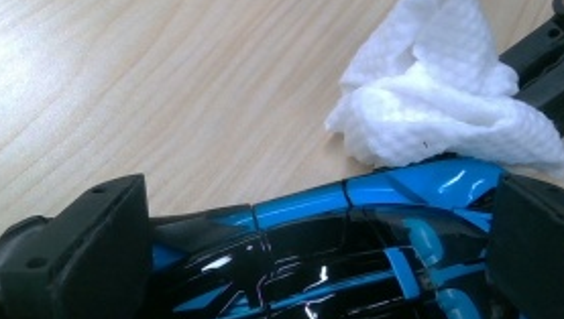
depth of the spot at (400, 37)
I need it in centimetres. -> 12cm
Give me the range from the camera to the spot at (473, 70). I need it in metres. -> 0.12m
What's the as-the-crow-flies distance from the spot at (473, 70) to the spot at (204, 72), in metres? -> 0.10m
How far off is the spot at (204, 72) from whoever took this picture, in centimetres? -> 17cm
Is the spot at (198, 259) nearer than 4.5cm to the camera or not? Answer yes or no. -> no
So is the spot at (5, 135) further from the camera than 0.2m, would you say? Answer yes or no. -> no
